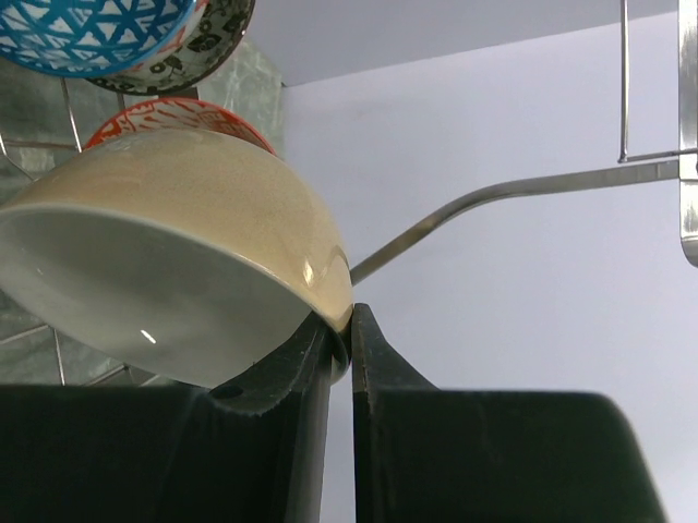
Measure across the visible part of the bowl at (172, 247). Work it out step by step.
Physical size ≈ 10.8 cm
Opposite edges: (37, 315), (319, 197)
Size in the image = √((319 - 37)² + (315 - 197)²) = 306 px
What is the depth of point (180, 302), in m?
0.183
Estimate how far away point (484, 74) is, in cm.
55.1
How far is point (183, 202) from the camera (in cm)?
10.2
